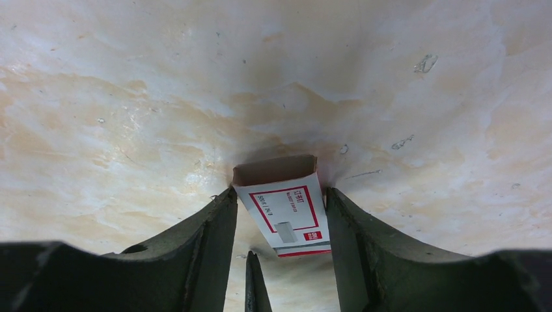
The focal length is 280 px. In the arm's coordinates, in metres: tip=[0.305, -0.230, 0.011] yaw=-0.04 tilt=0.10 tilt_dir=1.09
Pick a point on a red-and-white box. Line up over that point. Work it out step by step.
Red-and-white box: at (275, 183)
Where the gripper would land: (280, 192)
Error right in the image ≈ -0.003 m
Error up in the image ≈ 0.019 m
Image right, in the arm's axes = (cos(yaw), sin(yaw)) = (cos(-0.04), sin(-0.04)) = (0.999, -0.040)
Image up, in the arm's axes = (-sin(yaw), cos(yaw)) = (0.040, 0.999)
Move = error right × image right + error up × image up = -0.003 × (0.999, -0.040) + 0.019 × (0.040, 0.999) = (-0.002, 0.019) m
Goal = tip + move = (0.305, -0.230) + (-0.002, 0.019) = (0.303, -0.211) m
Length of the move = √((-0.002)² + 0.019²) = 0.019 m
Lined up before moving (within 0.02 m)? 0.019 < 0.02, so yes
